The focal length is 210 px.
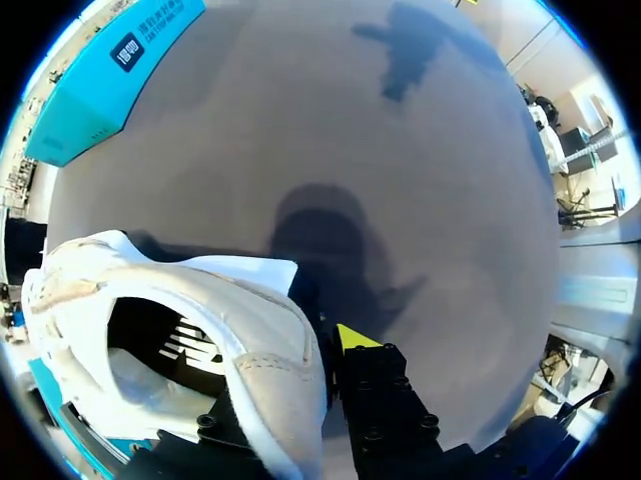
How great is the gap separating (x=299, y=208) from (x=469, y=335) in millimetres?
198

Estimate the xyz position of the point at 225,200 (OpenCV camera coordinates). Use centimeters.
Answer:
(-7.4, -3.5, 15.5)

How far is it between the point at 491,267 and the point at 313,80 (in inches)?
9.97

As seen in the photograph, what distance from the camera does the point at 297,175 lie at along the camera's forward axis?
15.7 centimetres

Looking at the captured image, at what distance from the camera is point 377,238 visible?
0.512 ft

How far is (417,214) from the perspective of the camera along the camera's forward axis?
157 millimetres

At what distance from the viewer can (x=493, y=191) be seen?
160mm

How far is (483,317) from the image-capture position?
0.155m

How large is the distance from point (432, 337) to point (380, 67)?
0.913ft

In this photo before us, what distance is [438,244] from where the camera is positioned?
0.157m

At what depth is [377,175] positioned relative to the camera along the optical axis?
0.158m

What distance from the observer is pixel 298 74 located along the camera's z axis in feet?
0.531

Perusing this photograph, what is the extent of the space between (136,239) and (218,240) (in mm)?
101

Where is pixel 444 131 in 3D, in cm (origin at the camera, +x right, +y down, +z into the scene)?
(12.5, -11.3, 16.2)

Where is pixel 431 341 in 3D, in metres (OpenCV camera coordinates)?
(0.099, 0.085, 0.153)

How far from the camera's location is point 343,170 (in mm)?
158

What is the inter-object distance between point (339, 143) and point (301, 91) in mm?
69

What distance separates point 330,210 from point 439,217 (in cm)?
9.3
